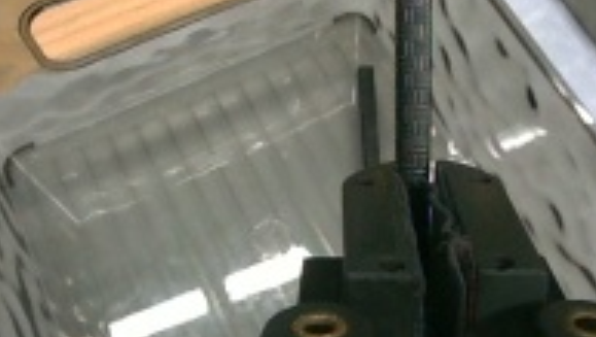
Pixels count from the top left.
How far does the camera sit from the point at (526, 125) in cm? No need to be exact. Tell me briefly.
About 19 cm.
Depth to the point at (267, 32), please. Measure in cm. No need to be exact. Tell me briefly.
It's 26 cm away.
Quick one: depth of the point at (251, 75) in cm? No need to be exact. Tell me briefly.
It's 26 cm away.
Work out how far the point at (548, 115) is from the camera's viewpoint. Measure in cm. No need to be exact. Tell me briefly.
The camera is 17 cm from the point at (548, 115).
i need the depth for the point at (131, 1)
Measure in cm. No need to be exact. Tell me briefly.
Roughly 29 cm from the viewpoint.
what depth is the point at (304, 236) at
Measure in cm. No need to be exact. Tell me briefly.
That's 23 cm.
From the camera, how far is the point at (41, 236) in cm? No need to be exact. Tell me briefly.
It's about 24 cm away.
